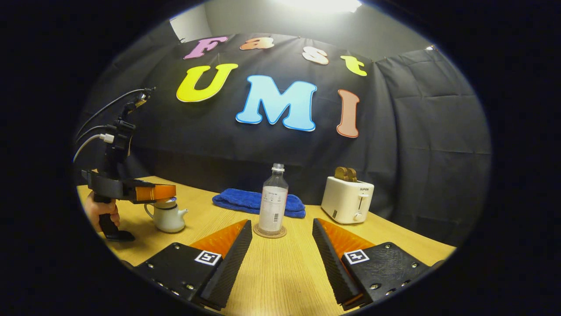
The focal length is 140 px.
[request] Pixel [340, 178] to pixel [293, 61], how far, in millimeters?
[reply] 775 mm.
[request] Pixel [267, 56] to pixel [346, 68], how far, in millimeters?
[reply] 529 mm.
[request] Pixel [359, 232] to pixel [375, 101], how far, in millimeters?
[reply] 838 mm.
